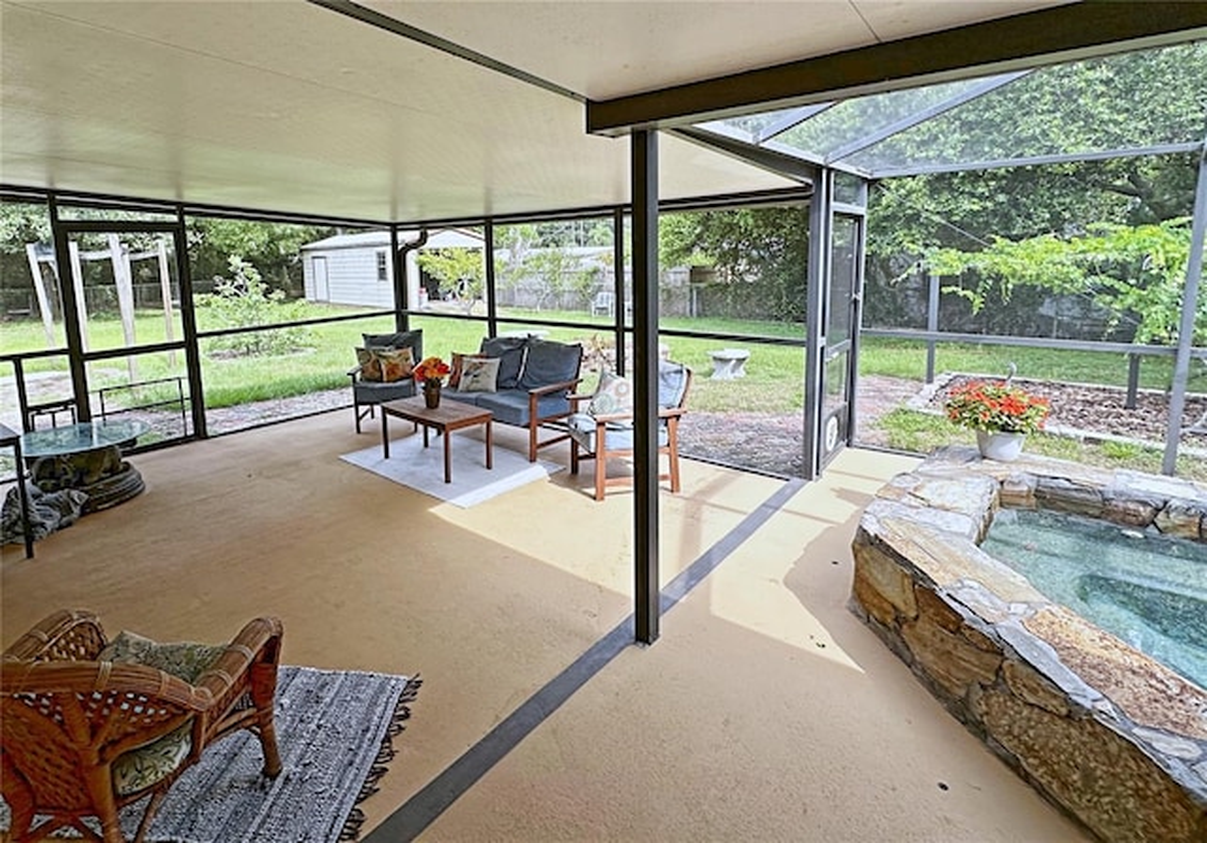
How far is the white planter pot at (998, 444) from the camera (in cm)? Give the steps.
Endpoints: (976, 437), (1025, 439)
Real size ≈ 30.8 cm
Apparent size = sqrt((1025 - 976)^2 + (439 - 437)^2) = 49 px
Focal length ≈ 700 px
Distance from the camera = focal length * real size / apparent size = 700 * 30.8 / 49 = 440.0 cm
